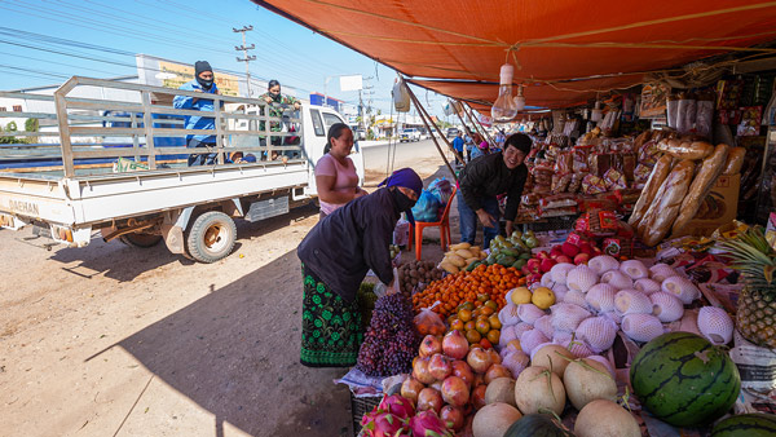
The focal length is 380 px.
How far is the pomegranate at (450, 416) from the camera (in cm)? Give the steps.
Edges: (450, 405), (450, 429)
Real span ≈ 10.7 cm
Span in the image = 429 − 405 = 24 px
Depth = focal length × real span / span in the image = 380 × 10.7 / 24 = 169.4 cm
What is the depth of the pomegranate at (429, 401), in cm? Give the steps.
Edges: (417, 399), (442, 400)
Real span ≈ 12.0 cm
Span in the image = √((442 − 417)² + (400 − 399)²) = 25 px
Depth = focal length × real span / span in the image = 380 × 12.0 / 25 = 182.4 cm
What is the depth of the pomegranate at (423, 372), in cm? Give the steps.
Edges: (425, 358), (425, 384)
Real span ≈ 13.4 cm
Span in the image = 384 − 358 = 26 px
Depth = focal length × real span / span in the image = 380 × 13.4 / 26 = 195.8 cm
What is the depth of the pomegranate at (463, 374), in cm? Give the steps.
Edges: (452, 363), (474, 380)
Real span ≈ 14.4 cm
Span in the image = √((474 − 452)² + (380 − 363)²) = 28 px
Depth = focal length × real span / span in the image = 380 × 14.4 / 28 = 195.4 cm
